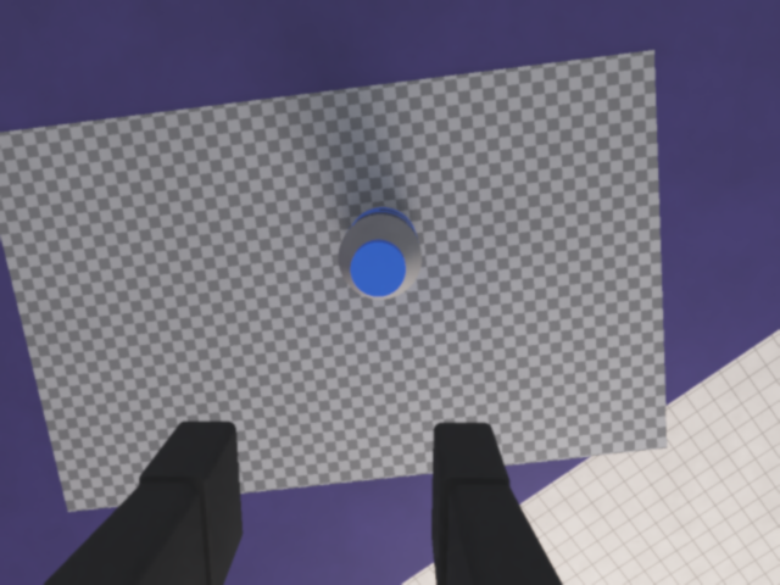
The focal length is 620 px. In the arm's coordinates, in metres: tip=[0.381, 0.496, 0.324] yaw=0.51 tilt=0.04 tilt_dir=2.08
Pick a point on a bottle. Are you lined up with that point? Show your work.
Bottle: at (380, 256)
Where the gripper would land: (375, 267)
Error right in the image ≈ 0.003 m
Error up in the image ≈ 0.006 m
Image right, in the arm's axes = (cos(yaw), sin(yaw)) = (cos(0.51), sin(0.51)) = (0.873, 0.488)
Image up, in the arm's axes = (-sin(yaw), cos(yaw)) = (-0.488, 0.873)
Move = error right × image right + error up × image up = 0.003 × (0.873, 0.488) + 0.006 × (-0.488, 0.873) = (0.000, 0.007) m
Target = tip + move = (0.381, 0.496) + (0.000, 0.007) = (0.381, 0.503) m
Distance to move = √(0.000² + 0.007²) = 0.007 m
Lined up (within 0.02 m)? 0.007 < 0.02, so yes
